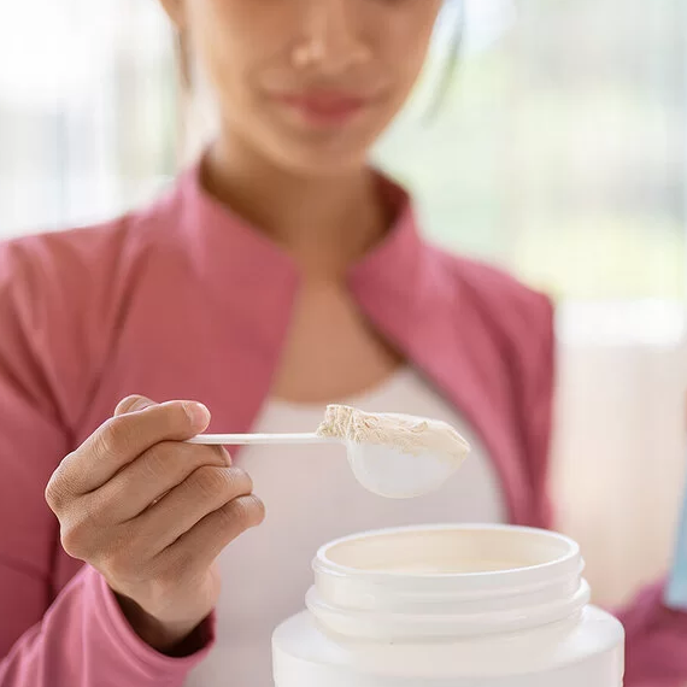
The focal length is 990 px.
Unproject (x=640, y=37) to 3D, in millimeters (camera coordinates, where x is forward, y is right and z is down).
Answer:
(2039, 613, -631)

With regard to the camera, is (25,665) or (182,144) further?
(182,144)

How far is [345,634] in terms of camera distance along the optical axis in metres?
0.38

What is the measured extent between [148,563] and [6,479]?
156 millimetres

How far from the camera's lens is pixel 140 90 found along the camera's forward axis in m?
2.07

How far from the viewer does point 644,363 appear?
1.91 meters

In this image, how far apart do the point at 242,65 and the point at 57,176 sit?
5.17 ft

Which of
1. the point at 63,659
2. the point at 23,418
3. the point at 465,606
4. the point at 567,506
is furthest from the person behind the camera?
the point at 567,506

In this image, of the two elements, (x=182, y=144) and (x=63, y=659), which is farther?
(x=182, y=144)

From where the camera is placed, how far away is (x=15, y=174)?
2.01 m

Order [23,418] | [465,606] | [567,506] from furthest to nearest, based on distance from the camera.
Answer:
[567,506]
[23,418]
[465,606]

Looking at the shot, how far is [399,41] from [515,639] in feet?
1.23

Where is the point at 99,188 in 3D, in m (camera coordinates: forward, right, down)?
(2.08, -0.51, -0.32)

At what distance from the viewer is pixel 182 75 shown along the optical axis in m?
0.74

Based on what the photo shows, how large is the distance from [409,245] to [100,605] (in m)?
0.37

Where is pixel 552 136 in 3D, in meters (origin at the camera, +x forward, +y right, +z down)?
(2.09, 0.44, -0.44)

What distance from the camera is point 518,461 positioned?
69cm

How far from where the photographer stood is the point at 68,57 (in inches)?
78.6

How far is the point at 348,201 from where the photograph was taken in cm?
72

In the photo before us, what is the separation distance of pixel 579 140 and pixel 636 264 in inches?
11.3

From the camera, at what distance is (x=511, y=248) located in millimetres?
2170

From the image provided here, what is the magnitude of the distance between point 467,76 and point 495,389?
164cm

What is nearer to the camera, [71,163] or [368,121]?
[368,121]
